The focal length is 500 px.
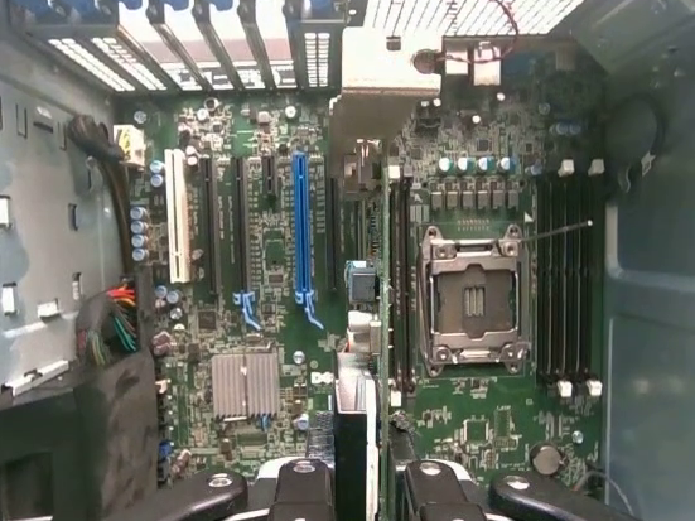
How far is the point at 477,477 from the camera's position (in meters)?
0.349

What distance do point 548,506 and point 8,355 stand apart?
219mm

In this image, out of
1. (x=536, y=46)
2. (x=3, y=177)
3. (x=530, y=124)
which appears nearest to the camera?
(x=3, y=177)

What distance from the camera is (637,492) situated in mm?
313

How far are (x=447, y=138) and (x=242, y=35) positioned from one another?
0.154m

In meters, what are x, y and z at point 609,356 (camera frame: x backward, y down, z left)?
(-0.341, 0.066, -0.180)

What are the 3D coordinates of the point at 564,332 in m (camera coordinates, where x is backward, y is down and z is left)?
(-0.344, 0.050, -0.150)

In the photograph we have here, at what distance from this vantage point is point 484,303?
1.118 ft

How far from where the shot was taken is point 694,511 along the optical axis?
0.862 ft

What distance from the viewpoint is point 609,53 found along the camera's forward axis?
0.915ft

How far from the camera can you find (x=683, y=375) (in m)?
0.273

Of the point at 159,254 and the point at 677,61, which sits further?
the point at 159,254

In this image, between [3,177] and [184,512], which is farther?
[3,177]

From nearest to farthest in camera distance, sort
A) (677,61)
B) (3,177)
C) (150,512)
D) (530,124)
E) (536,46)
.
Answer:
1. (150,512)
2. (3,177)
3. (677,61)
4. (536,46)
5. (530,124)

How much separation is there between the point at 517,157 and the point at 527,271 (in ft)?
0.257

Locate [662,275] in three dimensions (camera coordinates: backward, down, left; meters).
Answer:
(-0.290, 0.009, -0.183)

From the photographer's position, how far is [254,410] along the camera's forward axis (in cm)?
33.2

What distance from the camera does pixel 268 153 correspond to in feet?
1.091

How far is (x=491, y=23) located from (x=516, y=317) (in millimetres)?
186

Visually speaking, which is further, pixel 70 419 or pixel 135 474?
pixel 135 474

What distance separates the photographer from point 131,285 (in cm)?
30.9

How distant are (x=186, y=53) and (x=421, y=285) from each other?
0.657 feet

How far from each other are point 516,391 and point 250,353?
18.7cm
